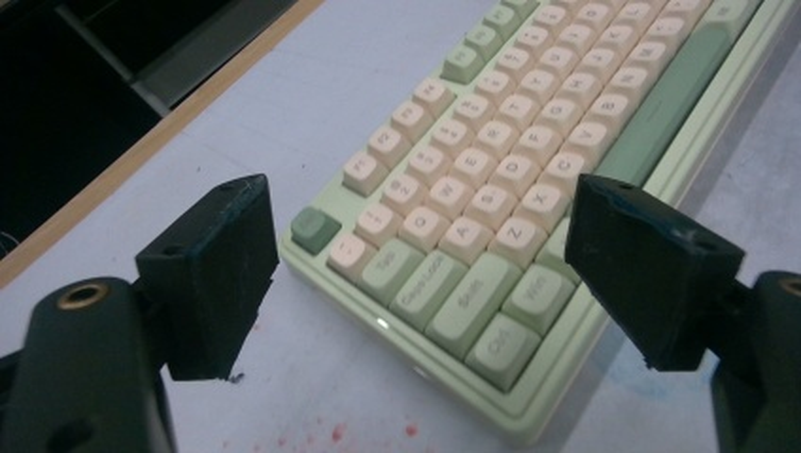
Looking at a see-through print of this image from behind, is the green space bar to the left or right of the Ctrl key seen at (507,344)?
left
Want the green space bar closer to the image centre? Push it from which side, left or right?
right
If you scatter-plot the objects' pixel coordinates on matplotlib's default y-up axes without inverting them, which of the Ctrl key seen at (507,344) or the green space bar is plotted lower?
the green space bar
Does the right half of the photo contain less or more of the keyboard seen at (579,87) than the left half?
more
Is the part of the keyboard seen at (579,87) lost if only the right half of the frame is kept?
no
